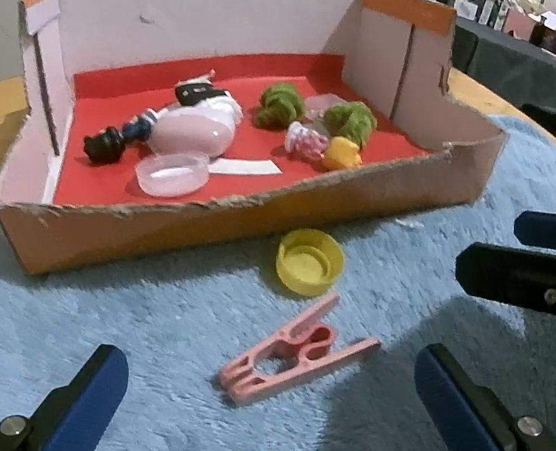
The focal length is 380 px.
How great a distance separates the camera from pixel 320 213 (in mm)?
177

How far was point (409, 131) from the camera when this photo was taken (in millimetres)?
292

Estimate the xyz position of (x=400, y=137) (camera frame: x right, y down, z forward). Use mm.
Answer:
(94, -69, 274)

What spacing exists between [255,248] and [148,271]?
0.172ft

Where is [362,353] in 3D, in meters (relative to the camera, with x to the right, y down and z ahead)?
(0.033, 0.050, 0.139)

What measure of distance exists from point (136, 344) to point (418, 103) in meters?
0.26

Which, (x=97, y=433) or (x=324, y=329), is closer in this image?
(x=97, y=433)

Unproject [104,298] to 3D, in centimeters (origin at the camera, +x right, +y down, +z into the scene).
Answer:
(-7.6, 3.2, 14.9)

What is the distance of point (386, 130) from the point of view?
0.928 ft

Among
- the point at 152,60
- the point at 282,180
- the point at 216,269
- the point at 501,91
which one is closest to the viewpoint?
the point at 216,269

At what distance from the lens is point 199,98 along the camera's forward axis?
0.838ft

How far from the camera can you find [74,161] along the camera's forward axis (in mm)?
219

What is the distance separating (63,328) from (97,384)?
0.07 m

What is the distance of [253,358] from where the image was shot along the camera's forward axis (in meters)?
0.13

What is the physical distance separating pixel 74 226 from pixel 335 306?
0.376ft

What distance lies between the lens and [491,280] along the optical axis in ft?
0.36

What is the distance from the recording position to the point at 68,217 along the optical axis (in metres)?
0.12

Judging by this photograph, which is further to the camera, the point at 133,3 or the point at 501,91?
the point at 501,91

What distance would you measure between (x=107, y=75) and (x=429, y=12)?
0.873 feet

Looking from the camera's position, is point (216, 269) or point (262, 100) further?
point (262, 100)

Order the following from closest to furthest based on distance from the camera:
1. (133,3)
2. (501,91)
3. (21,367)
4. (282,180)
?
(21,367), (282,180), (133,3), (501,91)

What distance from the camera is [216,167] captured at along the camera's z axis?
0.722 feet

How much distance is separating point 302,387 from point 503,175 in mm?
246
